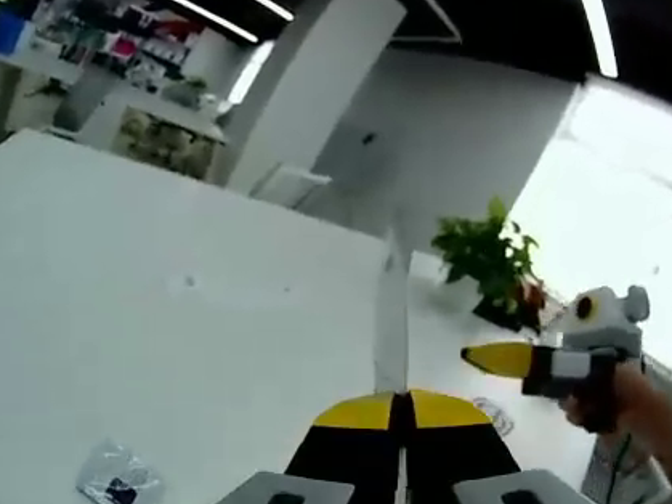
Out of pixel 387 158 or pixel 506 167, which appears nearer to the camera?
pixel 506 167

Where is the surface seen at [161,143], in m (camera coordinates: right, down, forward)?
(-2.013, -1.179, 3.334)

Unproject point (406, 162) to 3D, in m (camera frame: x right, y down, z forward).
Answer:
(0.610, -0.786, 2.881)

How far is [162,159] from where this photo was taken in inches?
132.27

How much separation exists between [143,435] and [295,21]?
3.006 metres

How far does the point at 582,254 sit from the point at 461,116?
153.6 centimetres

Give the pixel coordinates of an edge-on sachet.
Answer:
[390, 317]

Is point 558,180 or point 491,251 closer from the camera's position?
point 491,251

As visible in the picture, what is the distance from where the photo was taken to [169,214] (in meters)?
0.665

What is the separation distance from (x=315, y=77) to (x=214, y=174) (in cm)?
115.7

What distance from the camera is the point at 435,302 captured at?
101.3 cm

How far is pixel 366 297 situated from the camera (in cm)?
79.5

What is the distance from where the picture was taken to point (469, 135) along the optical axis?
8.330ft

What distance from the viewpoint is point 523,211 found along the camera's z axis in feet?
7.227

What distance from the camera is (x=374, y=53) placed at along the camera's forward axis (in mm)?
2568

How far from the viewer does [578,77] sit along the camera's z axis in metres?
1.960

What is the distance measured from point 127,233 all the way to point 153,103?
6.985ft

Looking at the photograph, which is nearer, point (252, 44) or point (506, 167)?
point (506, 167)
